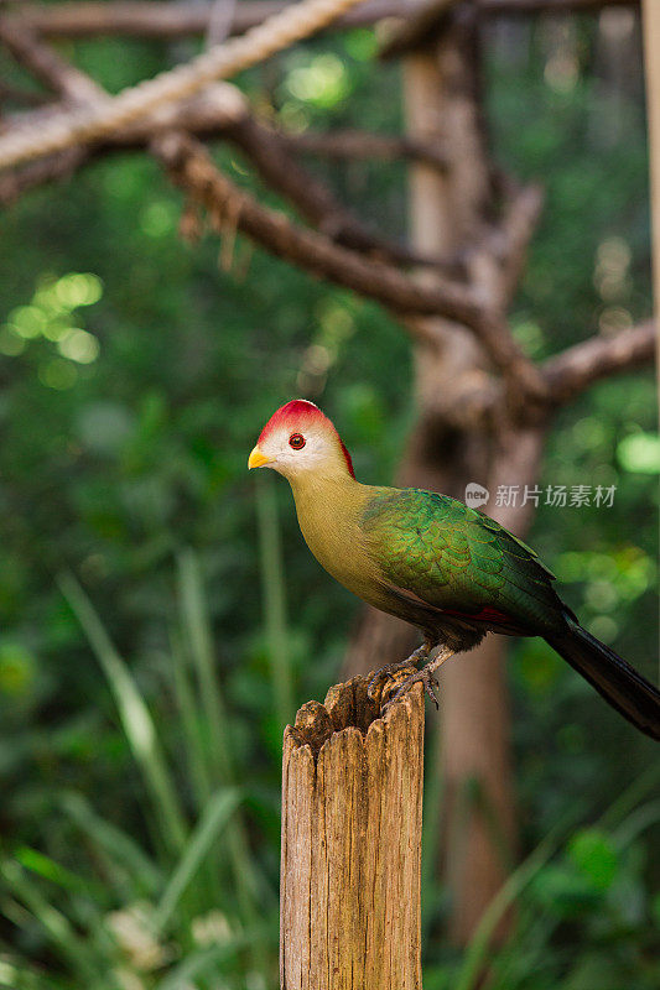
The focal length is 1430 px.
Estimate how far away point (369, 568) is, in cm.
73.8
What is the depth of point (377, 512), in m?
0.741
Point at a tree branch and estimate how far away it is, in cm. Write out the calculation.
Location: (341, 261)
Opposite edges: (155, 150), (541, 384)
Size in pixels = √((541 - 155)² + (384 - 150)²) = 451 px
True size ≈ 65.0 cm
Depth = focal length × true size / size in pixels = 1430 × 65.0 / 451 = 206.1 cm
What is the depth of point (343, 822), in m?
0.939
